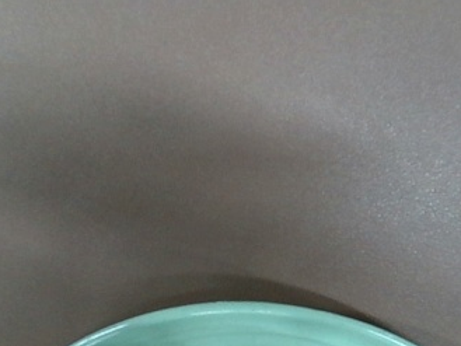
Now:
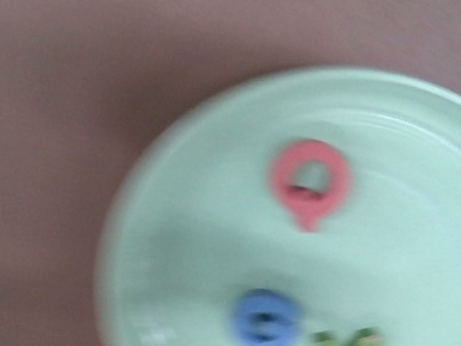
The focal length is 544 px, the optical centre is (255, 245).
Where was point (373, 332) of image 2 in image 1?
out of view
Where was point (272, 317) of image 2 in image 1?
out of view
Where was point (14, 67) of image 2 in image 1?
out of view
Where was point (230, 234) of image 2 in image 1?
out of view
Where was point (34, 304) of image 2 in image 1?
out of view
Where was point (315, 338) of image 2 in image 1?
out of view
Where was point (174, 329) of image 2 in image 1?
out of view
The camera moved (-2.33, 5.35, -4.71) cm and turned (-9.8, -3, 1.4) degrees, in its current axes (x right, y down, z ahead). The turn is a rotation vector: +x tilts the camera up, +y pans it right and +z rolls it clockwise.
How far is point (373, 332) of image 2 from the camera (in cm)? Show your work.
Match in image 1: out of view, so can't triangulate
Estimated depth ~ 25.0 cm
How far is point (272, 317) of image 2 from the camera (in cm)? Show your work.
Match in image 1: out of view, so can't triangulate
Estimated depth ~ 24.8 cm
